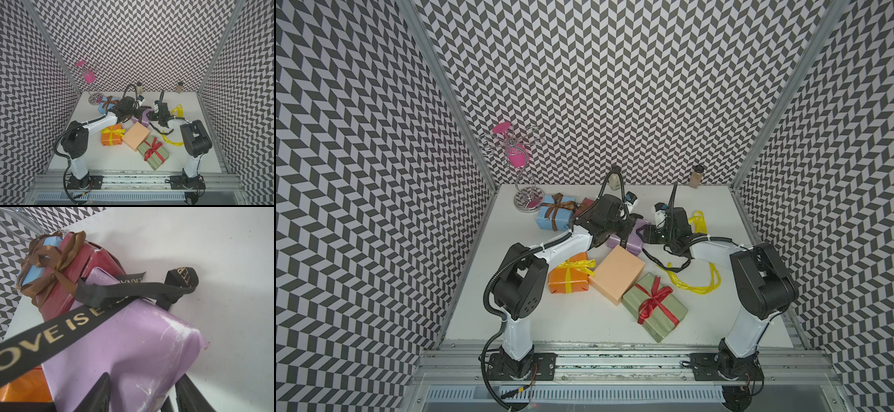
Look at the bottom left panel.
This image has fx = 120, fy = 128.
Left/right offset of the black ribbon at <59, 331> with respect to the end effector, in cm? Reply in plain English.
The off-center distance of the black ribbon at <59, 331> from the gripper centerline is 5.1 centimetres left.
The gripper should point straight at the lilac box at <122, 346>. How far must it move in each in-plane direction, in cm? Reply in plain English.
The horizontal and vertical correction to target the lilac box at <122, 346> is 1.3 centimetres left and 2.3 centimetres up.
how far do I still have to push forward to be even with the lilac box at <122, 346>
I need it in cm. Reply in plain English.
The approach-axis offset between the TCP and the lilac box at <122, 346> is 0.8 centimetres.
